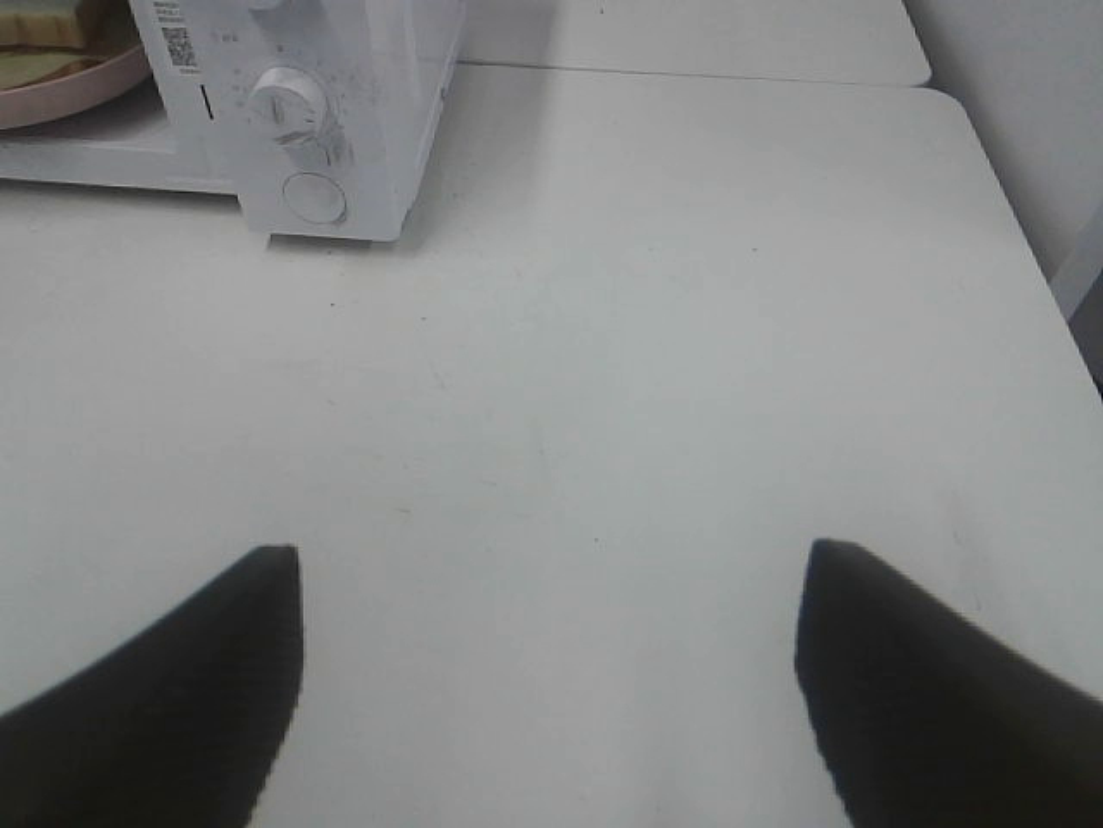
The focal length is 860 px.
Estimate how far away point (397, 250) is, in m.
0.545
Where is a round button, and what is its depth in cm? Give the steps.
Location: (316, 199)
Endpoints: (285, 198), (343, 198)
Size in pixels = 343 - 285 = 58 px
Real size ≈ 3.5 cm
Distance = focal length * real size / size in pixels = 860 * 3.5 / 58 = 51.9 cm
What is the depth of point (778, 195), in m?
0.591
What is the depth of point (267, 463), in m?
0.436
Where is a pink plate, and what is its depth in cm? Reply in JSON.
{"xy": [74, 94], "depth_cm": 52.1}
